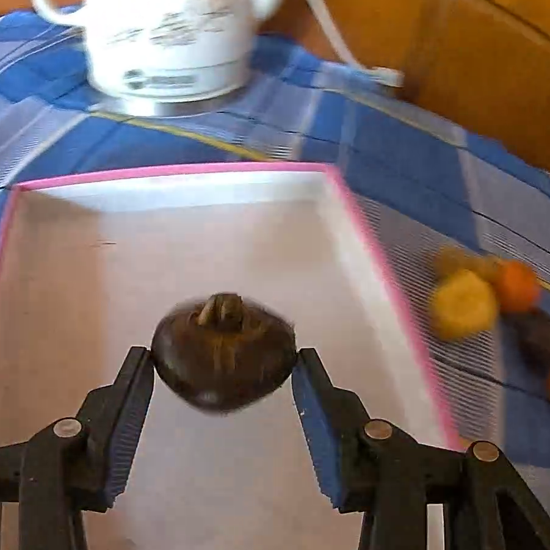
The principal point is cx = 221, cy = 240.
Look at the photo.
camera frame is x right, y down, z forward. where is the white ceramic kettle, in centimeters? (-3.2, -17.0, 21.2)
